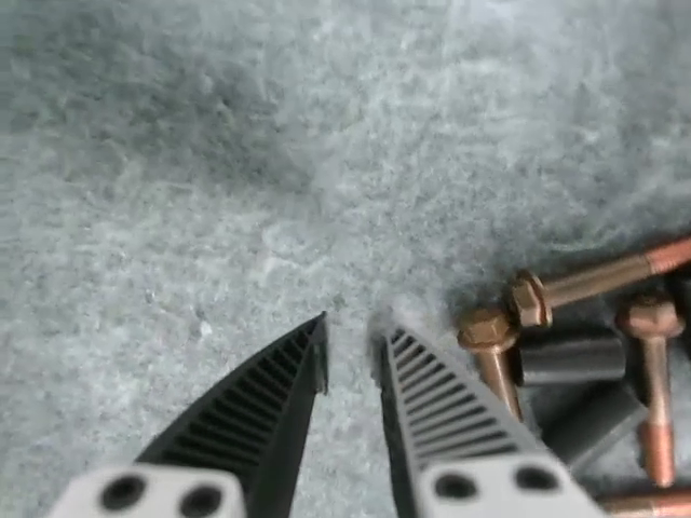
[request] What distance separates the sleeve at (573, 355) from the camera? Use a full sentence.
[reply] Seen from the camera, the sleeve at (573, 355) lies at a depth of 0.16 metres.
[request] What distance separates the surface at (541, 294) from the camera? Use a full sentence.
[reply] Seen from the camera, the surface at (541, 294) lies at a depth of 0.16 metres.
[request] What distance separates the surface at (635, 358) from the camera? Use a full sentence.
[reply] Seen from the camera, the surface at (635, 358) lies at a depth of 0.17 metres.
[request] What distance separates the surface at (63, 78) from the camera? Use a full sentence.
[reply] Seen from the camera, the surface at (63, 78) lies at a depth of 0.16 metres.
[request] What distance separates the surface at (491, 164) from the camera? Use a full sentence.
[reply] Seen from the camera, the surface at (491, 164) lies at a depth of 0.16 metres.
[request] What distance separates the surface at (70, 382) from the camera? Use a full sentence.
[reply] Seen from the camera, the surface at (70, 382) lies at a depth of 0.18 metres.
